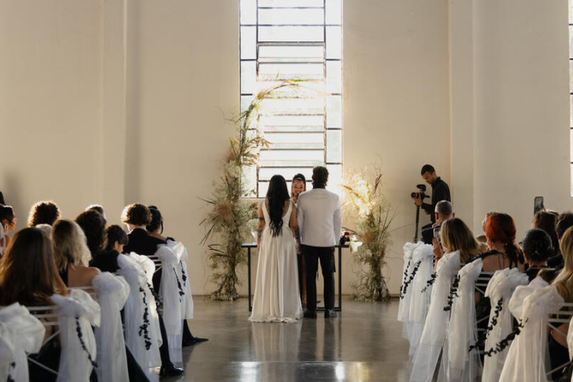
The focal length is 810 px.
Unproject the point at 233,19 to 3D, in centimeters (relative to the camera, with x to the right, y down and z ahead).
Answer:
(-72, -232, 1089)

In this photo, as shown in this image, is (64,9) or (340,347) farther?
(64,9)

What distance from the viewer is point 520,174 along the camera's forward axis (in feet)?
35.4

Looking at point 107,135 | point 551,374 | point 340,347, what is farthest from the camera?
point 107,135

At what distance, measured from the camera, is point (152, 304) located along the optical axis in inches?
212

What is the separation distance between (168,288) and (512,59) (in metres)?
6.50

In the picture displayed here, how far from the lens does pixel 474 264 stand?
4.86 metres

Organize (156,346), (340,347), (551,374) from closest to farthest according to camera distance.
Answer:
(551,374) → (156,346) → (340,347)

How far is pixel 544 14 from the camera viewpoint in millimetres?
10804

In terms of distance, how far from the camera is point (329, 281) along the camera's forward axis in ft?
29.9

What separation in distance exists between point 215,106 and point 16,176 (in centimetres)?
282

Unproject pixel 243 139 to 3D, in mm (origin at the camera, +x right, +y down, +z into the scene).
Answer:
(-571, -686, 10659)

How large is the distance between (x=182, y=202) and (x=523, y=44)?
501cm

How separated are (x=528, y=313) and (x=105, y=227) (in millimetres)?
2609

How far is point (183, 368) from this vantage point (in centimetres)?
633

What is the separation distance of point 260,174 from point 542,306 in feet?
24.6

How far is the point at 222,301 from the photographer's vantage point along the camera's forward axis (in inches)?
410

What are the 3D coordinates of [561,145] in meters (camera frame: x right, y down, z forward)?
(3.64, -0.60, 10.78)

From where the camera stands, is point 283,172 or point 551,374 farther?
point 283,172

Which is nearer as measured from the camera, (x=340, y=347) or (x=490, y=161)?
(x=340, y=347)

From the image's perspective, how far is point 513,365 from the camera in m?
3.94

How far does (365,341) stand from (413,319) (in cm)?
96

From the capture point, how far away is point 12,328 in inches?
118
